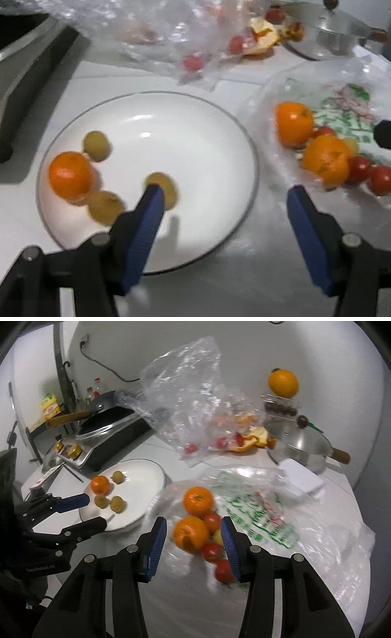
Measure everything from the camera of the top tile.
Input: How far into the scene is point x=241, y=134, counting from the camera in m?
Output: 0.207 m
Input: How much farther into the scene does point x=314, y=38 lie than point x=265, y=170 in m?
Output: 0.124 m
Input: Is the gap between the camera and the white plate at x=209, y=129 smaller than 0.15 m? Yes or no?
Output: No
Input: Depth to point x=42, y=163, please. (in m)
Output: 0.186 m
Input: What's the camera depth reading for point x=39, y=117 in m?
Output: 0.276 m
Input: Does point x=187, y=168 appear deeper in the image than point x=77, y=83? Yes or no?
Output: No
